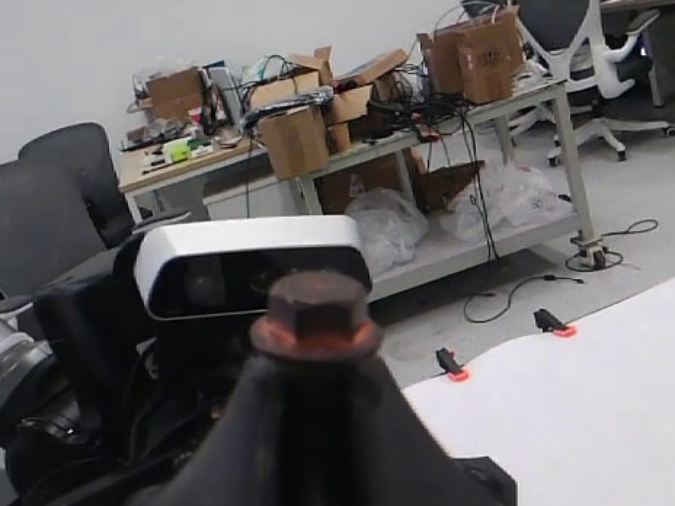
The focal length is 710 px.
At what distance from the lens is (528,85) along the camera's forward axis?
2.430 meters

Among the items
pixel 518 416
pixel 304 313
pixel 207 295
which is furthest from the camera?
pixel 518 416

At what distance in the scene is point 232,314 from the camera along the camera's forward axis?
0.222 metres

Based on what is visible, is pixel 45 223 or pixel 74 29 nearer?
pixel 45 223

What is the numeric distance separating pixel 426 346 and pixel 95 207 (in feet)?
4.723

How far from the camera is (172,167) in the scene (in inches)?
104.60

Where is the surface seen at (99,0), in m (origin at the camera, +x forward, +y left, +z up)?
(3.510, 1.196, 1.269)

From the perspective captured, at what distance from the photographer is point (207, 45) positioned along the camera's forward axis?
3710 mm

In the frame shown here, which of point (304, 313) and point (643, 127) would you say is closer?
point (304, 313)

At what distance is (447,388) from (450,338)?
5.315ft

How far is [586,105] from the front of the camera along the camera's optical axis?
375.2 cm

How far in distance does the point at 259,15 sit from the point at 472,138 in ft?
5.598

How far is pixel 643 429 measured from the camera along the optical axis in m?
0.603

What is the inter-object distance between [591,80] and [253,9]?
1.752m

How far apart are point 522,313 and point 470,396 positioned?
5.615 feet

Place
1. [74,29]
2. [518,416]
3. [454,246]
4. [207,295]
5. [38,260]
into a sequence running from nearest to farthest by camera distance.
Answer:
1. [207,295]
2. [518,416]
3. [38,260]
4. [454,246]
5. [74,29]

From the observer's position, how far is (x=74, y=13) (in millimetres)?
3498

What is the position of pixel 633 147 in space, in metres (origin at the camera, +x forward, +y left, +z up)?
(3.625, -1.476, 0.529)

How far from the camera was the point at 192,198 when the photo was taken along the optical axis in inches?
124.48

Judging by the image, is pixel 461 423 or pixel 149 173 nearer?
pixel 461 423

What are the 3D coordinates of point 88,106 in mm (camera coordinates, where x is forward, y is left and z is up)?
(3634, 1294, 758)

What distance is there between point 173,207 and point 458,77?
1432 millimetres

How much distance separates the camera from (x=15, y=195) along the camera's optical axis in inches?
87.09
